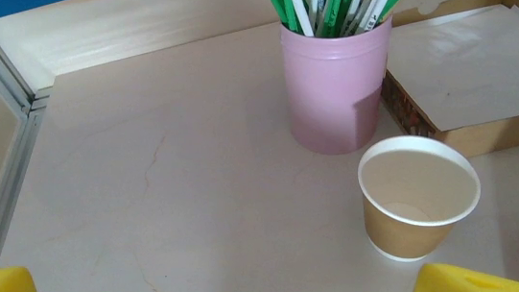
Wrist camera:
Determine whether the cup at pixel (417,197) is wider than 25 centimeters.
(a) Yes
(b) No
b
